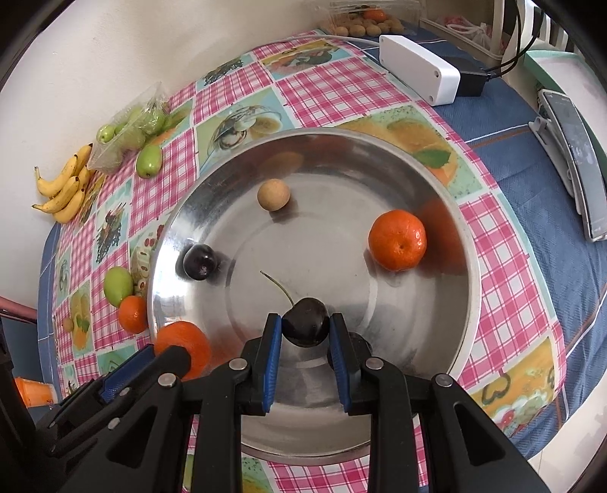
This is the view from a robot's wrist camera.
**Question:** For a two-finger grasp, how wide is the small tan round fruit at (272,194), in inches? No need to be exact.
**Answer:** around 1 inch

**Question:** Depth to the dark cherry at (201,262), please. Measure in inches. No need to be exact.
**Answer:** around 7 inches

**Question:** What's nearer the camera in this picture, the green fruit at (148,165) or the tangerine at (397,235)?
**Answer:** the tangerine

